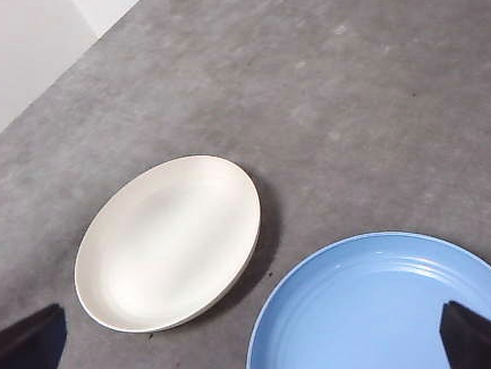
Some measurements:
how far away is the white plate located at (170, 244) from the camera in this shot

It's about 517 millimeters away.

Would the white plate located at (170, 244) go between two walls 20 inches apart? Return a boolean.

true

